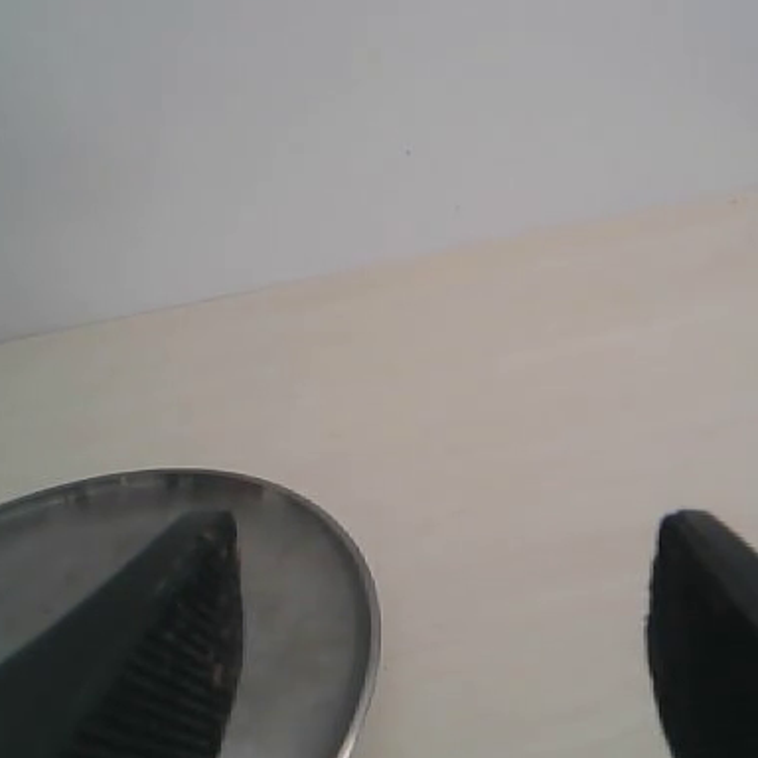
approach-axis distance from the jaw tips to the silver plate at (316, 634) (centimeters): 22
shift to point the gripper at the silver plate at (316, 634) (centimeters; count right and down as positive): [-5, 19]
